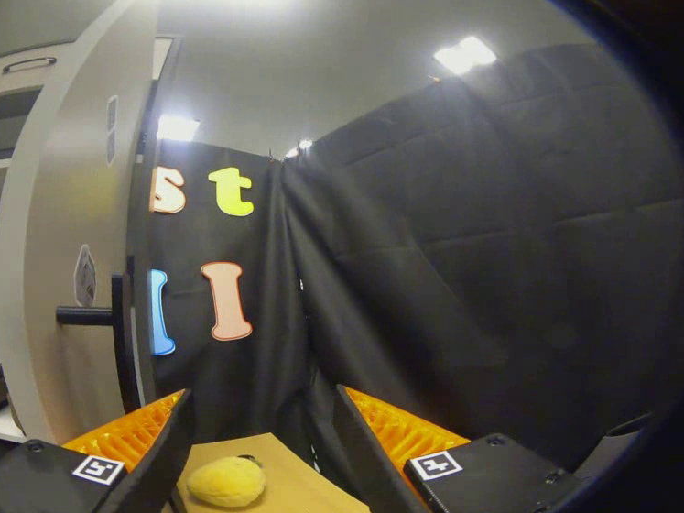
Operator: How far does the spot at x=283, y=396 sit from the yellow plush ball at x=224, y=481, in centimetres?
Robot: Around 59 centimetres, point to point.
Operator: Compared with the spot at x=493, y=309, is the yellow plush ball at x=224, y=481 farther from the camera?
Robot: No.
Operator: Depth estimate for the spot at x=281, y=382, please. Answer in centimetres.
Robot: About 105 centimetres.
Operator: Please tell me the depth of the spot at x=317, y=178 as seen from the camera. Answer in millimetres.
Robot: Roughly 1146 millimetres from the viewpoint.
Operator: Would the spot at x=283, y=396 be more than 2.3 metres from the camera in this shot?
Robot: No.
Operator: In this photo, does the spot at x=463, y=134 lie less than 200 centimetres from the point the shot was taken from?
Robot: Yes.
